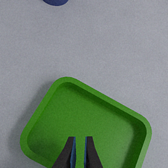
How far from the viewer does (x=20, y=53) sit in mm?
238

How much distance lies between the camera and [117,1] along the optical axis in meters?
0.295

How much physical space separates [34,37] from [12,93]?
73 mm

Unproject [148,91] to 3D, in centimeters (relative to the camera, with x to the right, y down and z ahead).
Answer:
(8.1, 0.9, 25.3)

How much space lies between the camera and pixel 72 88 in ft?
0.754

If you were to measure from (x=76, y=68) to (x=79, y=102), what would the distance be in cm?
4.1

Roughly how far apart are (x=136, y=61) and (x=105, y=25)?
64mm

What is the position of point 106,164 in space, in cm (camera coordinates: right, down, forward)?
(2.3, 8.2, 21.0)

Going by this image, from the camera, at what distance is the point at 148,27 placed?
0.289m

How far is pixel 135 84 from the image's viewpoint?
253 mm

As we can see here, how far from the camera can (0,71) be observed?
0.743ft

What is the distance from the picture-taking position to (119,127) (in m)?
0.227

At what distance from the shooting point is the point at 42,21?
25.8 cm

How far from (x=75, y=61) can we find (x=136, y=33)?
99 mm

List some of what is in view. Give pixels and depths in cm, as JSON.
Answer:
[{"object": "tray", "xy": [81, 120], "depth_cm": 22.1}]
